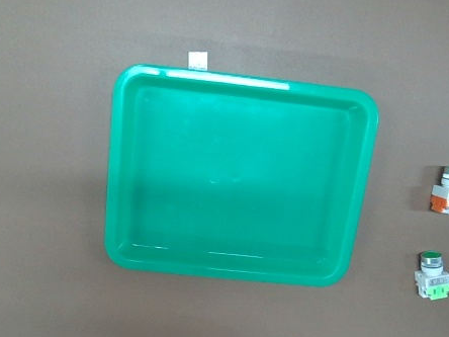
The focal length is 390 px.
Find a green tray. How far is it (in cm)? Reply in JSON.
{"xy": [239, 175], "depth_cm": 53.1}
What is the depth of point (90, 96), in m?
0.503
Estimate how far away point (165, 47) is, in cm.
49.1
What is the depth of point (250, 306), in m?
0.577
